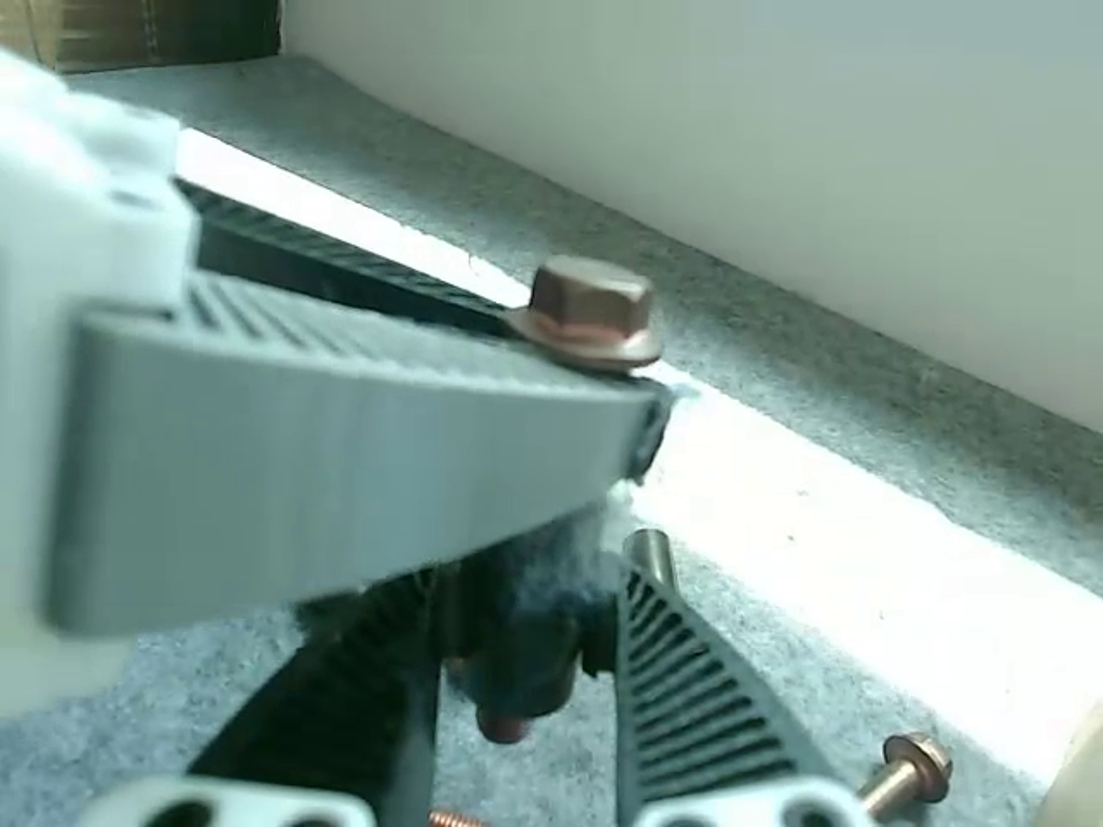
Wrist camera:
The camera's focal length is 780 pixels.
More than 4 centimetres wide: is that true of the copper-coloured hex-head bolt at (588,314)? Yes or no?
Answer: No
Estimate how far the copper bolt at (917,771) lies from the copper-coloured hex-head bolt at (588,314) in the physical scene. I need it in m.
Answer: 0.200 metres
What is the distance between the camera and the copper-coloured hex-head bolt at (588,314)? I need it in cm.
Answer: 9.4 centimetres
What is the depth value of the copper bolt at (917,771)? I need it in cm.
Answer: 22.5 centimetres
